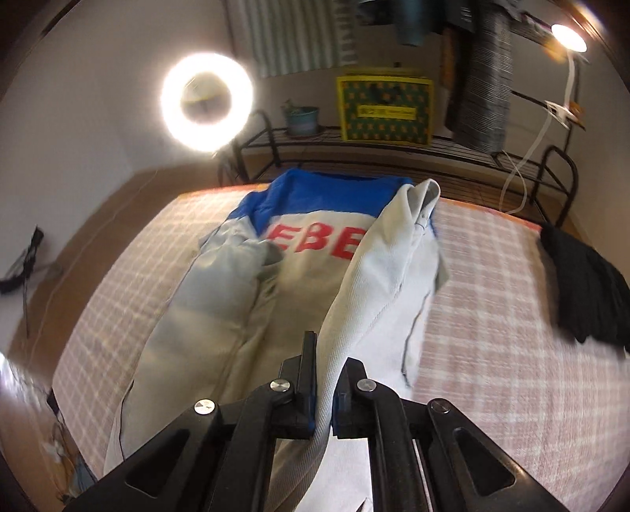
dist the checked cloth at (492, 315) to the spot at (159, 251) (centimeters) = 58.8
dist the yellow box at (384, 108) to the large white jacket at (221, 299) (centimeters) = 83.8
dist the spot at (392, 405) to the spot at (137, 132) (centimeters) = 267.4
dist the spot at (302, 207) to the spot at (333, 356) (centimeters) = 34.0
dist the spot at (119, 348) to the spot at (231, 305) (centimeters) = 24.0
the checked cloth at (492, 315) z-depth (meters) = 0.231
